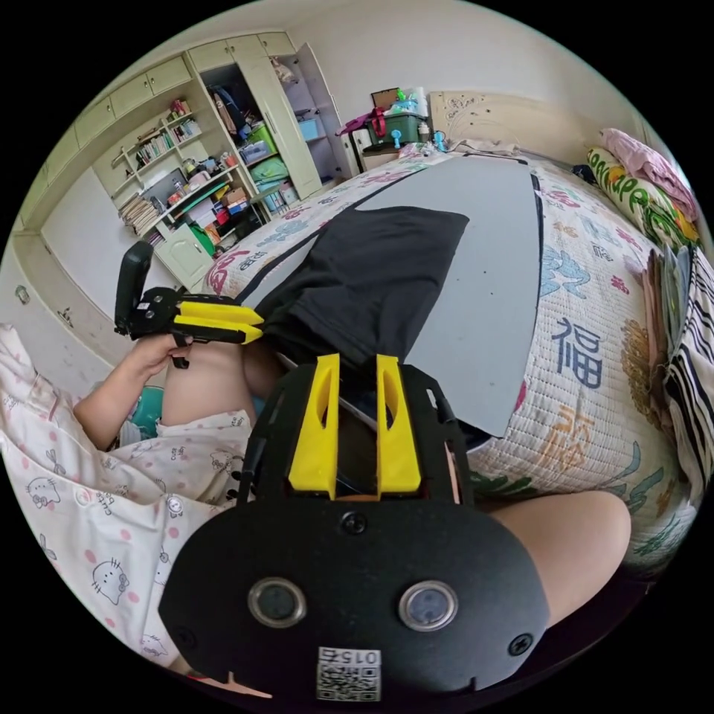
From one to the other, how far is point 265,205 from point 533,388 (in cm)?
299.9

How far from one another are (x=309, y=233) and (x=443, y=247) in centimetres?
44.5

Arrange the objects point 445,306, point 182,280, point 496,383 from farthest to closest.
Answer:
point 182,280
point 445,306
point 496,383

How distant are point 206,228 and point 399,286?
117.01 inches

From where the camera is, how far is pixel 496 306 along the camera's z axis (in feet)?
0.786

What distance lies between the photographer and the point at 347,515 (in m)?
0.047

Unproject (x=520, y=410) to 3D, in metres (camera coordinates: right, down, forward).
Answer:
(0.189, 0.056, 0.193)

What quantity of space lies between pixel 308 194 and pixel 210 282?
8.827 feet

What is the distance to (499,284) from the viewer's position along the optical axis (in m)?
0.255

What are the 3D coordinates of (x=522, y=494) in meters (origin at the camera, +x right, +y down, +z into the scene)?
(0.240, 0.191, 0.208)

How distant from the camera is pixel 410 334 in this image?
0.235 meters

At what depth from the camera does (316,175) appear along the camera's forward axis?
2290mm

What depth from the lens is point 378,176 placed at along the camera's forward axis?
85.7cm

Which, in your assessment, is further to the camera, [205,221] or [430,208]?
[205,221]

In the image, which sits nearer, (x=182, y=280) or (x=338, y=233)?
(x=338, y=233)

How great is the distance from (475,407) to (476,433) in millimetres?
26

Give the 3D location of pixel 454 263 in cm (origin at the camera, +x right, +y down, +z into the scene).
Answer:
(16.1, -15.8, 29.9)

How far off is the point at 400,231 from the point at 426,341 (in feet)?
0.742

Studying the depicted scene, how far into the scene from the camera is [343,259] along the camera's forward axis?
319 millimetres

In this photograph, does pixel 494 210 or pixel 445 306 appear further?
pixel 494 210

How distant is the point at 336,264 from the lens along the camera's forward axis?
1.040ft

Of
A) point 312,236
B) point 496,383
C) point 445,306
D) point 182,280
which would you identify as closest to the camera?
point 496,383

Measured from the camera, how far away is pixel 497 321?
0.228m
